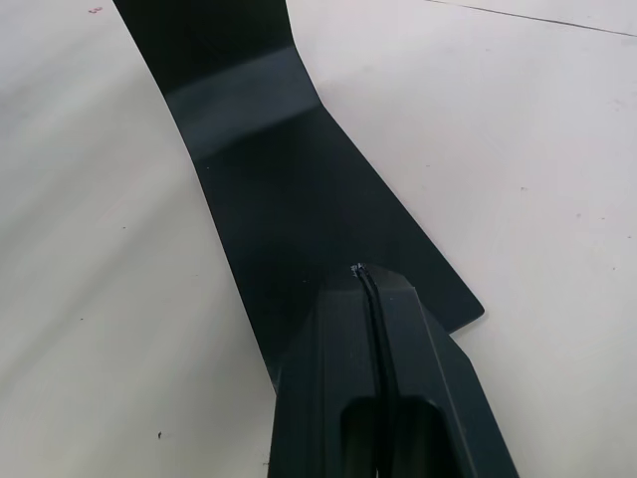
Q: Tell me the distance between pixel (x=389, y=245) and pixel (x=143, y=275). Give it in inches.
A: 2.9in
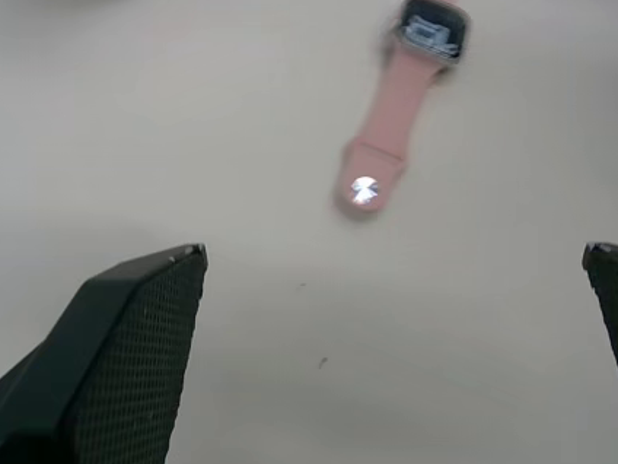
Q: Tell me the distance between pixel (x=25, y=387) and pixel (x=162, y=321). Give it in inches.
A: 0.9in
